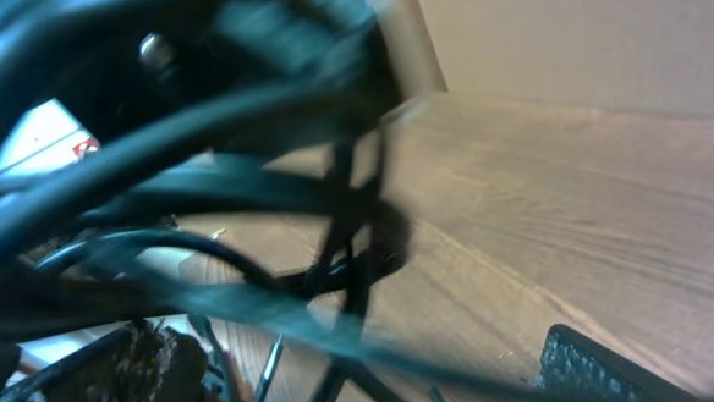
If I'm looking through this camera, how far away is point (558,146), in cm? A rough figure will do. The depth is 66 cm.
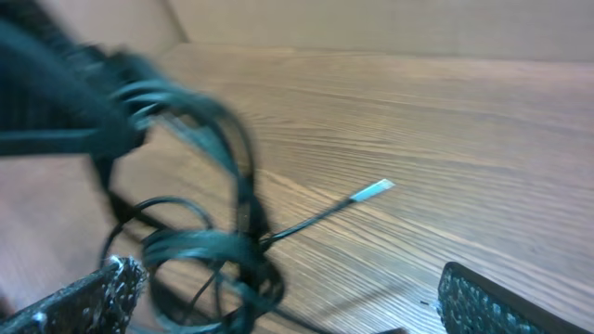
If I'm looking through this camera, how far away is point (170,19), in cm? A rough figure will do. The depth is 99 cm.
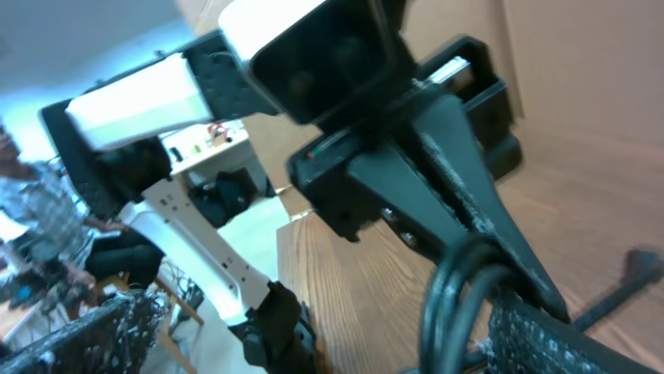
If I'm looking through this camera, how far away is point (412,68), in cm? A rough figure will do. The depth is 14 cm.
